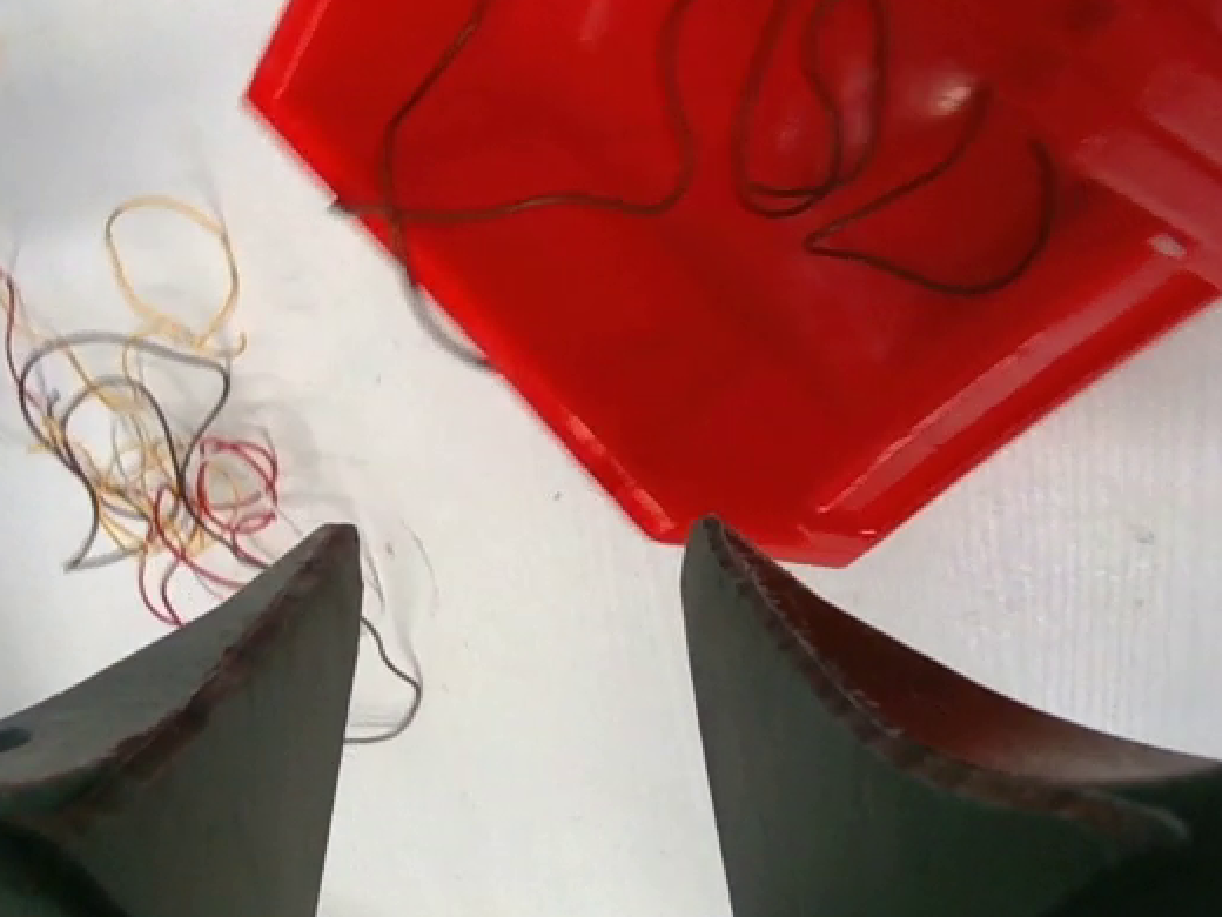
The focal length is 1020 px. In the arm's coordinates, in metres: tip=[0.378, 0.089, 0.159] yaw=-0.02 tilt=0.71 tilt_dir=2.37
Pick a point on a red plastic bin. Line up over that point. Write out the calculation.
Red plastic bin: pixel (1190, 24)
Spot straight below the gripper: (822, 283)
Offset right in the picture ≈ 0.069 m
Offset up in the picture ≈ 0.067 m
Picture right, in the arm's axes = (cos(yaw), sin(yaw)) = (cos(-0.02), sin(-0.02)) = (1.000, -0.020)
Picture up, in the arm's axes = (-sin(yaw), cos(yaw)) = (0.020, 1.000)
Move = offset right × picture right + offset up × picture up = 0.069 × (1.000, -0.020) + 0.067 × (0.020, 1.000) = (0.070, 0.066) m
New position = tip + move = (0.378, 0.089) + (0.070, 0.066) = (0.448, 0.155) m
Distance to move = √(0.070² + 0.066²) = 0.096 m
Lined up to begin with (within 0.02 m)? 0.096 ≥ 0.02, so no
